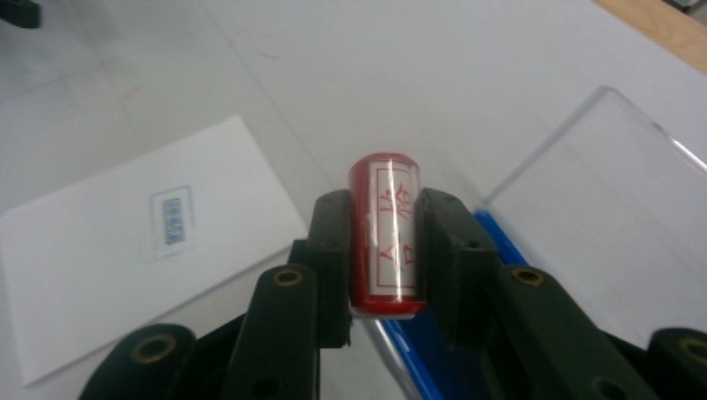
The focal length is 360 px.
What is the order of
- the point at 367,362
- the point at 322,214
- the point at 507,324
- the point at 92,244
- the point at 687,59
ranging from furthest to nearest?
the point at 687,59, the point at 92,244, the point at 367,362, the point at 322,214, the point at 507,324

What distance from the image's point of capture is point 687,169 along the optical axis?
9.43 inches

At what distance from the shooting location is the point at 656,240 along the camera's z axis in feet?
0.697

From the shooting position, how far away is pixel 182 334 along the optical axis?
61 millimetres

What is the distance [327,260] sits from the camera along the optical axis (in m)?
0.076

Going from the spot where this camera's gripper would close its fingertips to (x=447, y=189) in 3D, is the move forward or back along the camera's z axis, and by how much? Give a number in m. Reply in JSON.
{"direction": "forward", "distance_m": 0.114}

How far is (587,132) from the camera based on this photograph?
252 mm

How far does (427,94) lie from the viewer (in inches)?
10.46

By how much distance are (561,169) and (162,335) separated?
247 mm

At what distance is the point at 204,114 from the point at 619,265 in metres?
0.277

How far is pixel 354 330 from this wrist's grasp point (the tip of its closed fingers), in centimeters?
9.5

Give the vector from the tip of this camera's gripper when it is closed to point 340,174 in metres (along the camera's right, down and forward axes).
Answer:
(-0.016, -0.023, 0.117)

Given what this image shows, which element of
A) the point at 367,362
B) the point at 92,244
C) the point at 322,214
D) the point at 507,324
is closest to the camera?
the point at 507,324

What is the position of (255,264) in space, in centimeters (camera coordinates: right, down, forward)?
(-5.3, 3.6, 19.9)

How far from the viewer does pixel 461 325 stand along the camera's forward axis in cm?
7.6

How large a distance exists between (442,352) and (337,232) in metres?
0.113

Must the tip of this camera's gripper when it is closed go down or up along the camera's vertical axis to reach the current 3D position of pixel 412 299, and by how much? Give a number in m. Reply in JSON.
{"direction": "down", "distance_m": 0.017}

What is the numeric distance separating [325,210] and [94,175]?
203mm

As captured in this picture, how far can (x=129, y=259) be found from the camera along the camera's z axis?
0.198 m

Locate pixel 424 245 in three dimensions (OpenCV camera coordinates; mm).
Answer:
(18, 12, 93)

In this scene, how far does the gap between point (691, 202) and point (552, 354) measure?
0.834ft

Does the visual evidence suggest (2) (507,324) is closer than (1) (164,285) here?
Yes

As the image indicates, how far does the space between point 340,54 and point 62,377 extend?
262mm

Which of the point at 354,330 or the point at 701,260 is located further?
the point at 701,260

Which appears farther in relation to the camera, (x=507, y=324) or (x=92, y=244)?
(x=92, y=244)

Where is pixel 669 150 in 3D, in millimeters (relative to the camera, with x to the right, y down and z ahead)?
(217, -33, 247)

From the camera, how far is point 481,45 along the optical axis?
293 millimetres
